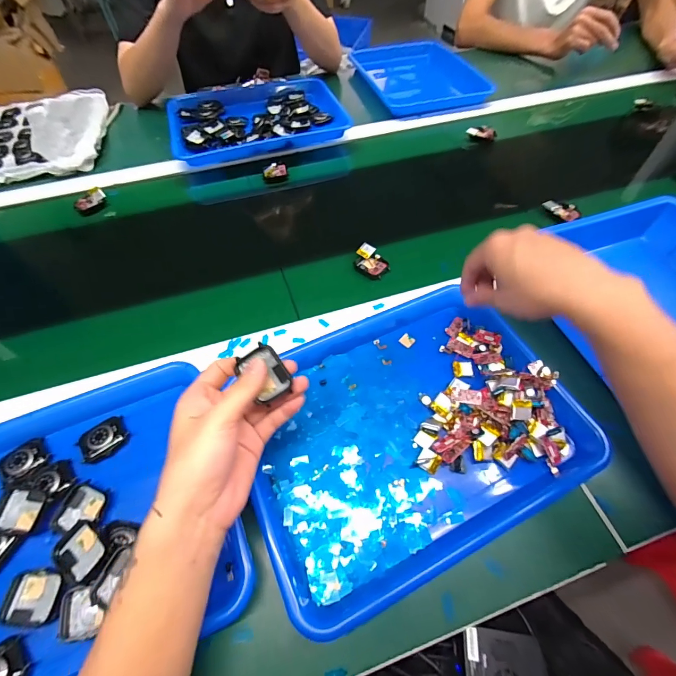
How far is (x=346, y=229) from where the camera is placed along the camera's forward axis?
1047mm

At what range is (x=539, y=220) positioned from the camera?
1.818ft

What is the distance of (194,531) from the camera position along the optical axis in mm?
232

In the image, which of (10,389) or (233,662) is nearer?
(233,662)

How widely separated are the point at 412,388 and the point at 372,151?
54.5 centimetres

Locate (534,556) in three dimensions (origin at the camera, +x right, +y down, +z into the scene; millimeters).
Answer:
(177, 198, 317)

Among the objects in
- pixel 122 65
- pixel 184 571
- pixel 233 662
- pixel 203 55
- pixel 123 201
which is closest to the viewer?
pixel 184 571

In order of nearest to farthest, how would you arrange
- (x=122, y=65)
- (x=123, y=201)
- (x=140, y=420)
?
(x=140, y=420) → (x=123, y=201) → (x=122, y=65)

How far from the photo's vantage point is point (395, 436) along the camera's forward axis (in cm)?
36.7

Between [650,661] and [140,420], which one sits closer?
[140,420]

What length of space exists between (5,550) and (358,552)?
311 millimetres

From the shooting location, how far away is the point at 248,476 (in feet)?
0.903

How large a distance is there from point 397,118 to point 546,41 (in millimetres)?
442

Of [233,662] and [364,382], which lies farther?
[364,382]

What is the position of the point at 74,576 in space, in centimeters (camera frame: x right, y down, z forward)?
(-22.2, 20.0, 29.5)

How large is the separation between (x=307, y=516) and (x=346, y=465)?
58 mm

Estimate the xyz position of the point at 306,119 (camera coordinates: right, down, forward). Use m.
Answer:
(-0.060, -0.420, 0.674)

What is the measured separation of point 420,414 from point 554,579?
0.580 ft

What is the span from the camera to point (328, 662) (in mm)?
280

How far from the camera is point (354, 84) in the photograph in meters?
0.852

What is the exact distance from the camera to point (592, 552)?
1.037 feet

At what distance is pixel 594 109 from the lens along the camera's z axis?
34.39 inches

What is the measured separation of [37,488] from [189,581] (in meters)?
0.214
